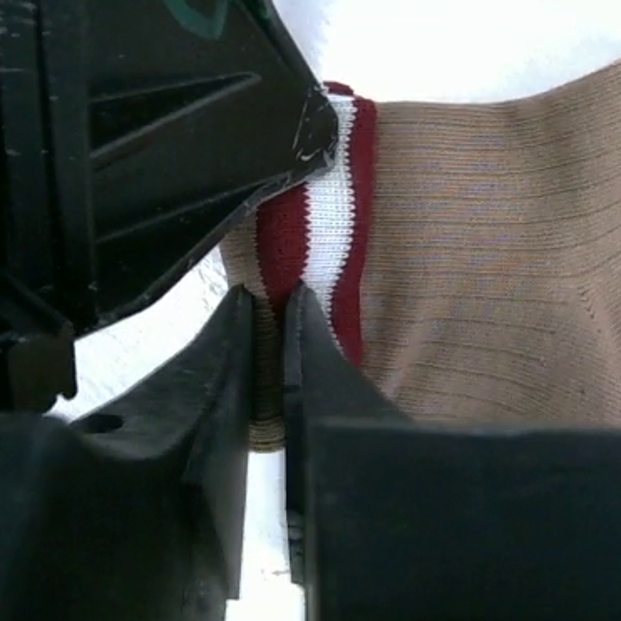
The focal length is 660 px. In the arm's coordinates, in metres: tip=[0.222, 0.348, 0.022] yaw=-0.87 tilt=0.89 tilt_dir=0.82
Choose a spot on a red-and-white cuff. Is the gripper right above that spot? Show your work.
Red-and-white cuff: at (310, 226)
Spot straight below the gripper: (281, 299)
Offset right in the image: about 0.010 m
Offset up in the image: about 0.018 m
Image right, in the arm's axes = (cos(yaw), sin(yaw)) = (cos(-0.87), sin(-0.87)) = (0.645, -0.764)
Image up, in the arm's axes = (-sin(yaw), cos(yaw)) = (0.764, 0.645)
Move = offset right * image right + offset up * image up = 0.010 * (0.645, -0.764) + 0.018 * (0.764, 0.645) = (0.020, 0.004) m
New position = tip + move = (0.222, 0.348) + (0.020, 0.004) = (0.242, 0.352) m
Length of the move = sqrt(0.020^2 + 0.004^2) = 0.02040 m
Lined up (within 0.02 m)? 0.02040 >= 0.02, so no
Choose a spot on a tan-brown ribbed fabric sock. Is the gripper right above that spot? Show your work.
Tan-brown ribbed fabric sock: at (593, 250)
Spot straight below the gripper: (281, 299)
Offset right in the image: about 0.073 m
Offset up in the image: about 0.012 m
Image right, in the arm's axes = (cos(yaw), sin(yaw)) = (cos(-0.87), sin(-0.87)) = (0.645, -0.764)
Image up, in the arm's axes = (-sin(yaw), cos(yaw)) = (0.764, 0.645)
Move = offset right * image right + offset up * image up = 0.073 * (0.645, -0.764) + 0.012 * (0.764, 0.645) = (0.056, -0.048) m
New position = tip + move = (0.222, 0.348) + (0.056, -0.048) = (0.278, 0.300) m
Length of the move = sqrt(0.056^2 + (-0.048)^2) = 0.074 m
Lined up (within 0.02 m)? 0.074 >= 0.02, so no
